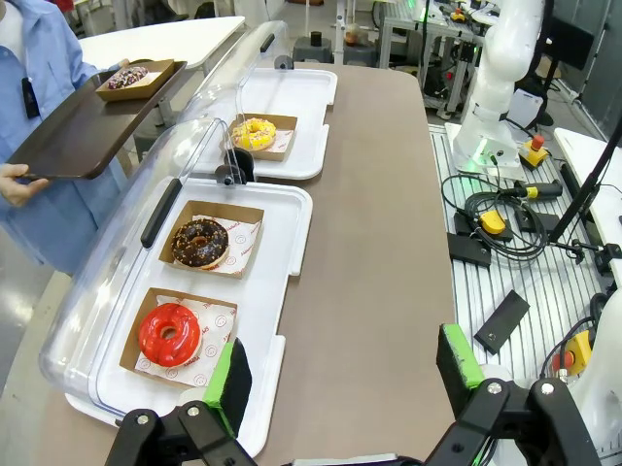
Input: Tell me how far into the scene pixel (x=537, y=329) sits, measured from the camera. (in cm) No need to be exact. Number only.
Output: 62
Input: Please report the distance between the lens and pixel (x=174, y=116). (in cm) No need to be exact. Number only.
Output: 166
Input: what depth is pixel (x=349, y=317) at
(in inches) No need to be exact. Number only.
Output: 20
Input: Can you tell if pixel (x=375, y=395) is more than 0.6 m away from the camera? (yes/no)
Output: no
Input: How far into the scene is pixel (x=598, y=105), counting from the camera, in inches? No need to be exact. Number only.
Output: 100
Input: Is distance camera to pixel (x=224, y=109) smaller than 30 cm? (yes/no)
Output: no
